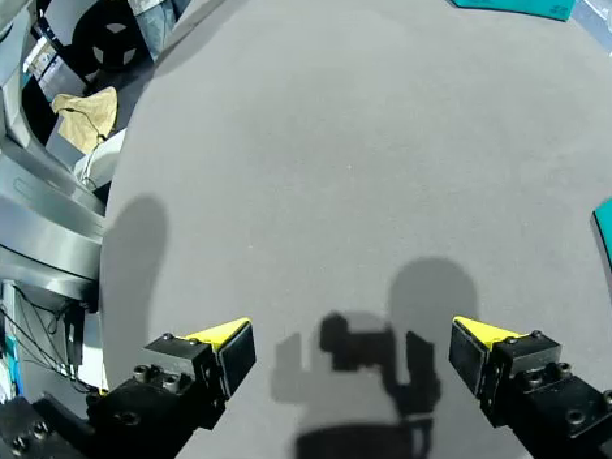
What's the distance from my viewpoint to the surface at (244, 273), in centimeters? 24.8 cm
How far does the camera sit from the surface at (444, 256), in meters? 0.206 m
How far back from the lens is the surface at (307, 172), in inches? 10.4 in
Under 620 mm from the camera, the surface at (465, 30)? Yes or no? yes
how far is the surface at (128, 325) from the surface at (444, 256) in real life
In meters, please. 0.350 m
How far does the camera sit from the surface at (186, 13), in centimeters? 55.6 cm
